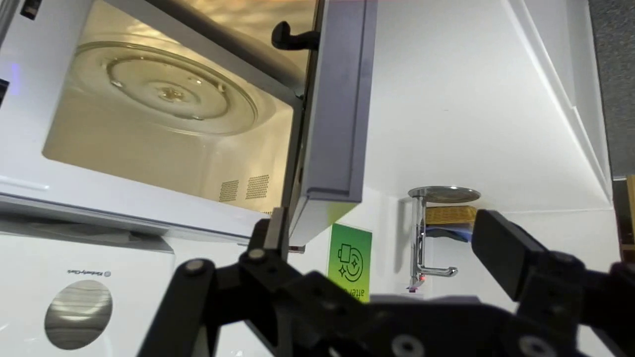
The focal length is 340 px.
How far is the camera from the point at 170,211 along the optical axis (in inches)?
14.77

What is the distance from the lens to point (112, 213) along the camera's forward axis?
1.090 ft

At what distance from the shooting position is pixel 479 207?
124.6 cm

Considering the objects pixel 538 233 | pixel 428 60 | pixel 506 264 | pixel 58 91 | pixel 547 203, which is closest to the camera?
pixel 506 264

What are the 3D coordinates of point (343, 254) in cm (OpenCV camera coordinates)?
(9.3, 22.7, 101.3)

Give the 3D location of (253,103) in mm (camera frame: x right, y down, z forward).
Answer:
(-89, -113, 516)

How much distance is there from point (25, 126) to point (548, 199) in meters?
1.231

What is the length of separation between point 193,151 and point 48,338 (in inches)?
14.61

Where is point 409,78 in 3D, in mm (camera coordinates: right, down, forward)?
(142, -146, 496)

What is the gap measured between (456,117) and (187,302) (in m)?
0.601

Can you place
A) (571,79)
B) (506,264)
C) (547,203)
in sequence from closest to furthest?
(506,264)
(571,79)
(547,203)

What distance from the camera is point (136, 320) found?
488 millimetres

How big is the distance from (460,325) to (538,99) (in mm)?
562

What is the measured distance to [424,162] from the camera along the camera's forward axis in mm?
842

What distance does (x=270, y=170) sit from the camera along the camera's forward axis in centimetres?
55.1

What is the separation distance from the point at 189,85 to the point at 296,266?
0.545 metres

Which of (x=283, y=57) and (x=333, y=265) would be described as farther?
(x=333, y=265)

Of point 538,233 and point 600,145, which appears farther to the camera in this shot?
point 538,233

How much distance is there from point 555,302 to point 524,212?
1.344 m

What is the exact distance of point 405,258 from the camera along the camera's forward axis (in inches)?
49.43

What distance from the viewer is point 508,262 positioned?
0.431 ft

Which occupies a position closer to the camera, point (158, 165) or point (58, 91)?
point (58, 91)

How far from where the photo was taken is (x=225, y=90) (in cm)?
49.8
